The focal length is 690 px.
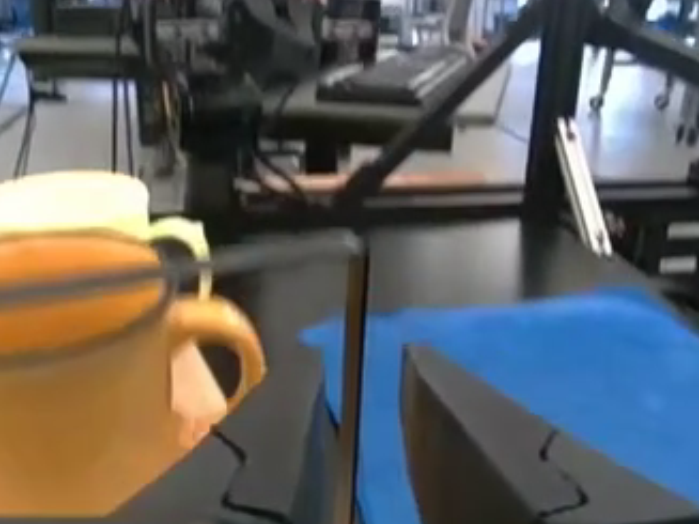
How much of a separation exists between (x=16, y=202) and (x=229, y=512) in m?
0.33

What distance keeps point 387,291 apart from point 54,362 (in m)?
0.38

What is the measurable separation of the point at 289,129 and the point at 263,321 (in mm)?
527

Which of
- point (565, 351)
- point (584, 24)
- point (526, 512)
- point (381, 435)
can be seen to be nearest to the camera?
point (526, 512)

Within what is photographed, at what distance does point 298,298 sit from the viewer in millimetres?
551

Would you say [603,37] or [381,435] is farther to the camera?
[603,37]

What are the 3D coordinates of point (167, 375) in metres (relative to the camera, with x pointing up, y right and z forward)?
(-0.042, -0.068, 0.254)

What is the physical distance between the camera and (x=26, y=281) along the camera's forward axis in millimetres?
272

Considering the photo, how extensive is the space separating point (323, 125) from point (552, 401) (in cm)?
62.2

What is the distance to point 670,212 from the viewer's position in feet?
2.59

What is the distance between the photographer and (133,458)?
241 millimetres

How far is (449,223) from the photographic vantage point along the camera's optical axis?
28.39 inches

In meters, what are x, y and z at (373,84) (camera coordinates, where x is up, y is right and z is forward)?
(0.246, 0.031, 0.965)

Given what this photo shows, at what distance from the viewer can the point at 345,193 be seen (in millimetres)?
725

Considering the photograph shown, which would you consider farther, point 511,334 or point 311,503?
point 511,334

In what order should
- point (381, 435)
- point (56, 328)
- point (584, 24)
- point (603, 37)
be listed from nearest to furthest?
1. point (56, 328)
2. point (381, 435)
3. point (584, 24)
4. point (603, 37)

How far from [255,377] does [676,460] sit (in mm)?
245

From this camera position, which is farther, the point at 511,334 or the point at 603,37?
the point at 603,37

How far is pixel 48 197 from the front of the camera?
1.161 ft

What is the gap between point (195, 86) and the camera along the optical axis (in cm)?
63.9

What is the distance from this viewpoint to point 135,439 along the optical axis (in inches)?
9.44

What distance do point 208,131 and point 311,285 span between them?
212 millimetres

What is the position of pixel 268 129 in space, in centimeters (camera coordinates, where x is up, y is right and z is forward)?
(19.1, -11.8, 99.2)
